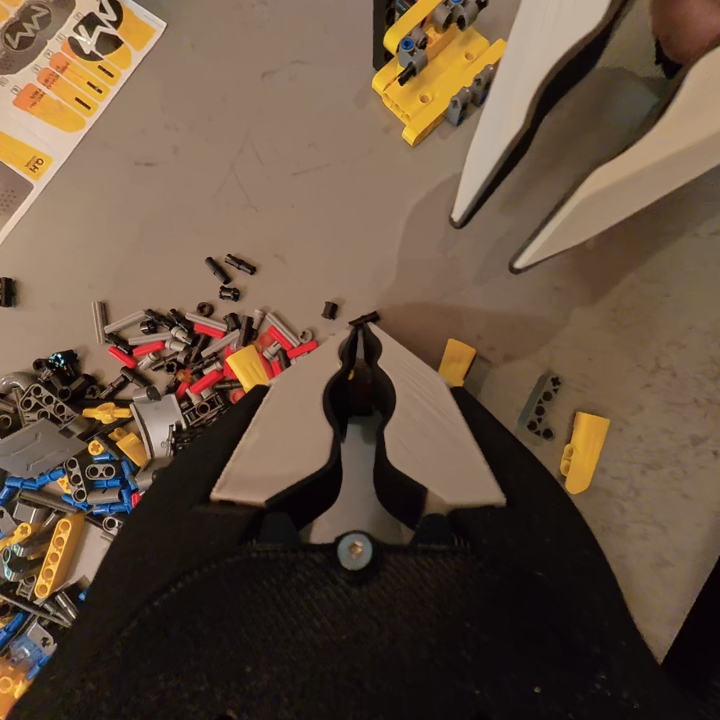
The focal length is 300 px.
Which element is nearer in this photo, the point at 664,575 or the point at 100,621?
the point at 100,621

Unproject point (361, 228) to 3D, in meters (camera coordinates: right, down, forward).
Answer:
(0.001, -0.071, 0.162)

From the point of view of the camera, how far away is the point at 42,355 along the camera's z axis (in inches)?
6.48

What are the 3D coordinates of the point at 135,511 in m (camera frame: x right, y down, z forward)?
(-0.046, 0.031, 0.062)

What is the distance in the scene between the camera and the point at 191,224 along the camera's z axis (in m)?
0.166

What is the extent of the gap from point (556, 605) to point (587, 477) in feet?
0.417

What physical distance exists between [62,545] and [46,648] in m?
0.049

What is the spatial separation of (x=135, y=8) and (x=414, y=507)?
29.3 centimetres

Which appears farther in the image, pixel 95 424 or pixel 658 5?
pixel 95 424

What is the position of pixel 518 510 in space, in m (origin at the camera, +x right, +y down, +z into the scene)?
(0.033, 0.031, 0.062)

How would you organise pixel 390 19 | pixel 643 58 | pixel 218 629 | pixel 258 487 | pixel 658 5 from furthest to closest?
pixel 643 58, pixel 390 19, pixel 658 5, pixel 258 487, pixel 218 629

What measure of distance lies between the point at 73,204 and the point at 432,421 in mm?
225

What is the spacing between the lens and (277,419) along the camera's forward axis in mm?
83

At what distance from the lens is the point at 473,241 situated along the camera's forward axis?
0.524 ft

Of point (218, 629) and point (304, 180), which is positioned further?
point (304, 180)

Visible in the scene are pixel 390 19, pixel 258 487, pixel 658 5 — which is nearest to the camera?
pixel 258 487

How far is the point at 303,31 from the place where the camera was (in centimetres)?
16.9

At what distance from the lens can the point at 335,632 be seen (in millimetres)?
43

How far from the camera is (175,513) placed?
2.41 inches

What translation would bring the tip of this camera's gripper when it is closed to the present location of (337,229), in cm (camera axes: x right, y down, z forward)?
(-1.2, -5.6, 1.0)

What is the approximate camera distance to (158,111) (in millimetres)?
170

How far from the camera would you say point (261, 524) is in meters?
0.060

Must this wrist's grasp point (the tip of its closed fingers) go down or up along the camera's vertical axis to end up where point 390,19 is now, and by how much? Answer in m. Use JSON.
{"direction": "up", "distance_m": 0.143}

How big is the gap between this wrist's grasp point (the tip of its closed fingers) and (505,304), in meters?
0.077

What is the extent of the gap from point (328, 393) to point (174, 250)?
0.136 metres

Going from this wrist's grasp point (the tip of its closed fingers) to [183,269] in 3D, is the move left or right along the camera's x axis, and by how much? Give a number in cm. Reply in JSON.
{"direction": "left", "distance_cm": 9.6}

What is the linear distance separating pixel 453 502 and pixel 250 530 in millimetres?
42
